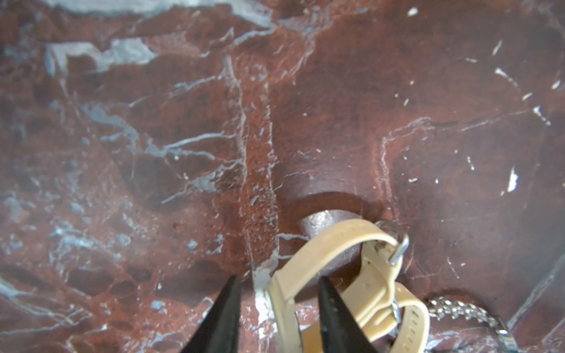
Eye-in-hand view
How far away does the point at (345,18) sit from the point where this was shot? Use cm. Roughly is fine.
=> 8 cm
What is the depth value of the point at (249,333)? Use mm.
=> 111 mm
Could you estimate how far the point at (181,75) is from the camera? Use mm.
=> 76 mm
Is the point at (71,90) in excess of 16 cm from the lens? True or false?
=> false
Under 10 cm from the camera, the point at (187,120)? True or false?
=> true
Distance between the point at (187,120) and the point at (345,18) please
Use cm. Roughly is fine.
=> 7 cm
